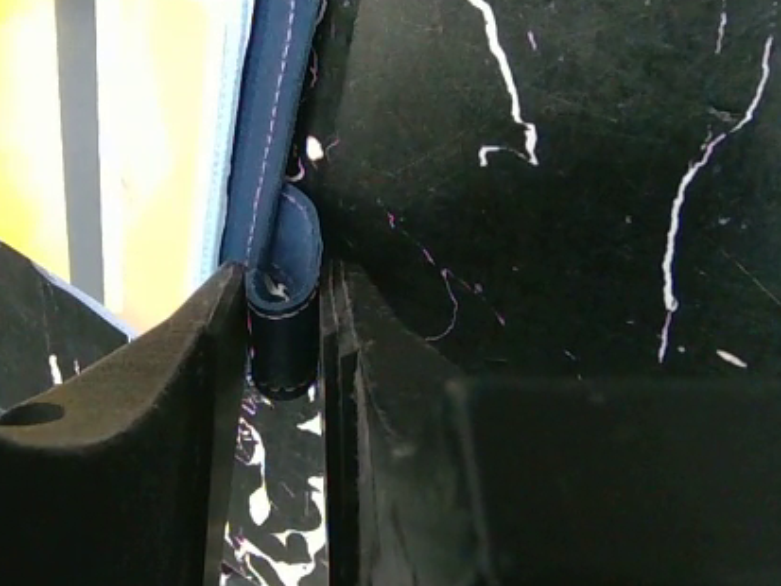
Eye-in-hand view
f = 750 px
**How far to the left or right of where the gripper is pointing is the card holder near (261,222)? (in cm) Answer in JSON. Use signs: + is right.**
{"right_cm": -0.4}

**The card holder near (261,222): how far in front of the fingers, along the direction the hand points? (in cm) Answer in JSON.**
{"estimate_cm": 0.6}

